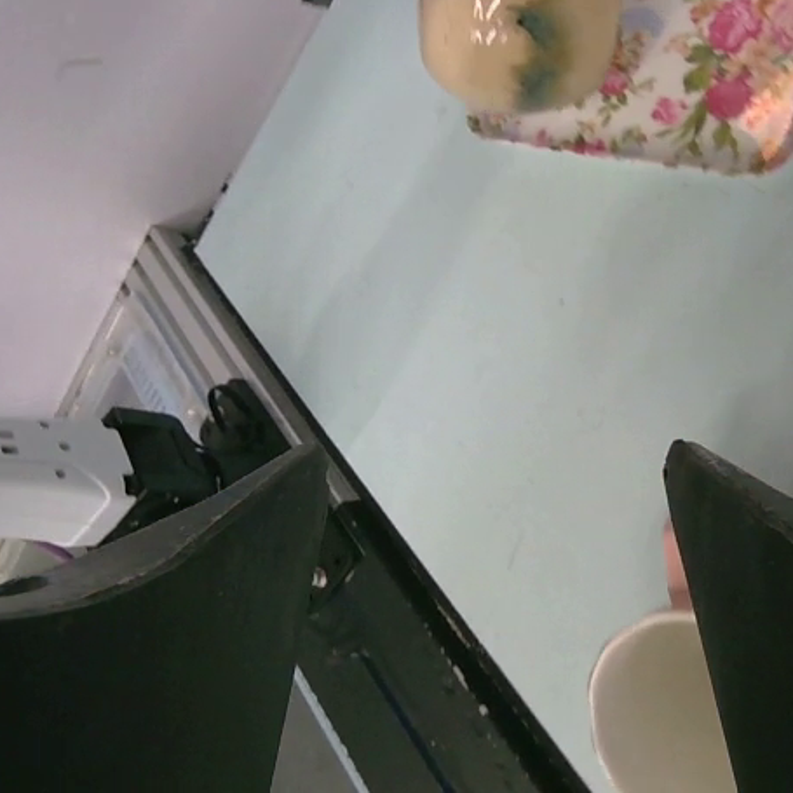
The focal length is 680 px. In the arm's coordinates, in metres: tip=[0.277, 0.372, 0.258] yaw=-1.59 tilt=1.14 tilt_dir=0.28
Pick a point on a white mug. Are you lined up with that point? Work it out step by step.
White mug: at (654, 710)
Spot straight below the gripper: (759, 473)
Gap right in the picture ≈ -0.033 m
Gap up in the picture ≈ -0.101 m
Picture right, in the arm's axes = (cos(yaw), sin(yaw)) = (cos(-1.59), sin(-1.59)) = (-0.019, -1.000)
Picture up, in the arm's axes = (-sin(yaw), cos(yaw)) = (1.000, -0.019)
Move = gap right × picture right + gap up × picture up = -0.033 × (-0.019, -1.000) + (-0.101) × (1.000, -0.019) = (-0.100, 0.035) m
Target = tip + move = (0.277, 0.372) + (-0.100, 0.035) = (0.177, 0.407) m
Length of the move = √((-0.100)² + 0.035²) = 0.106 m
Lined up (within 0.02 m)? 0.106 ≥ 0.02, so no
